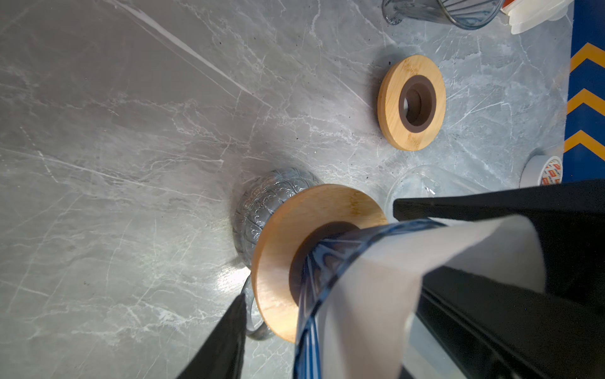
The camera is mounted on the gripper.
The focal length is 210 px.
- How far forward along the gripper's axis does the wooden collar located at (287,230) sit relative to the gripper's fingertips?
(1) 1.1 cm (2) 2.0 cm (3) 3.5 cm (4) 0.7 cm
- 3
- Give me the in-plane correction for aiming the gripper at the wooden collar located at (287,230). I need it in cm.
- left 0.3 cm, up 1.3 cm
